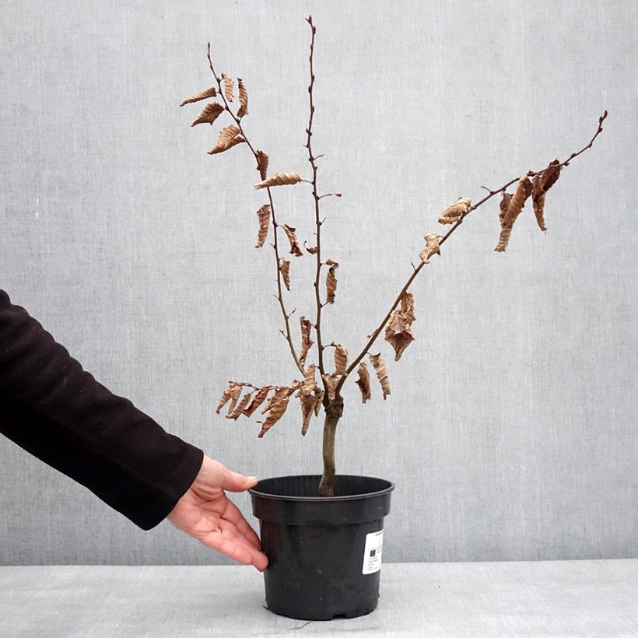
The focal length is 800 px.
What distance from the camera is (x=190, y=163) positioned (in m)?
1.41

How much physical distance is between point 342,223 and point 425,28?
38cm

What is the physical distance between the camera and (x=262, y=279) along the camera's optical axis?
4.62 feet

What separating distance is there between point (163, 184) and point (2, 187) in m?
0.28

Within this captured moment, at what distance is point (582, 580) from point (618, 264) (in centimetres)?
54

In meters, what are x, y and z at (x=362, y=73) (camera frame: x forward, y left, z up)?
(1.42, -0.08, 0.44)

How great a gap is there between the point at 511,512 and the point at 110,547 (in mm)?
705

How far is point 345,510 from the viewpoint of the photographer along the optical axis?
106 centimetres

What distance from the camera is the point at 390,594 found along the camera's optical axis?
1206 millimetres

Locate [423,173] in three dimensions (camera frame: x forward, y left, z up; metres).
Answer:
(1.42, -0.19, 0.26)

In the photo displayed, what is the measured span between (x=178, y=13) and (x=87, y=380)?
766mm

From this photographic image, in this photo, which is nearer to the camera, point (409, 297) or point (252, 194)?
point (409, 297)

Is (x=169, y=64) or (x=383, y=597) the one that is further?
(x=169, y=64)

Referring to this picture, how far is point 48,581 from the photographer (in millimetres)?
1287

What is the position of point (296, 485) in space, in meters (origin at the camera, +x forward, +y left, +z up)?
(1.22, 0.03, -0.25)

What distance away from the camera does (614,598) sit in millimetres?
1177

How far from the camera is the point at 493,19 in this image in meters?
1.42

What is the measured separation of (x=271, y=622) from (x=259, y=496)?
0.17 metres

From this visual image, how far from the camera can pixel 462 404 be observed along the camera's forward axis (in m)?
1.41

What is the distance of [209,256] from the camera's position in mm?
1408
